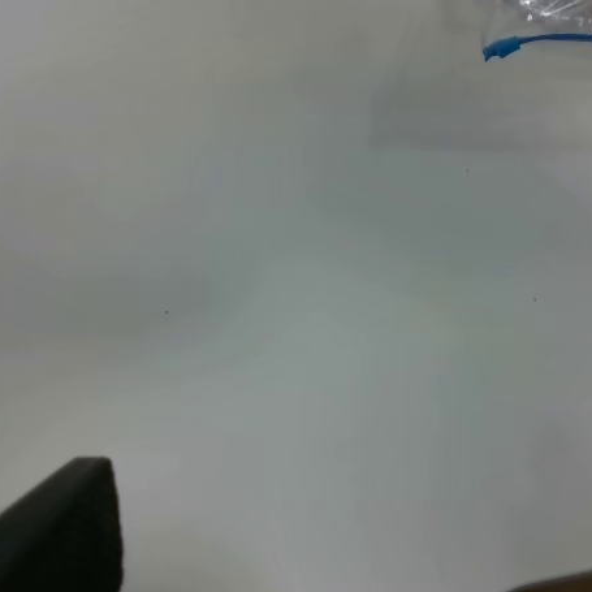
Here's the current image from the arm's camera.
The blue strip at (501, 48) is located 404 millimetres from the end effector's fingertips.
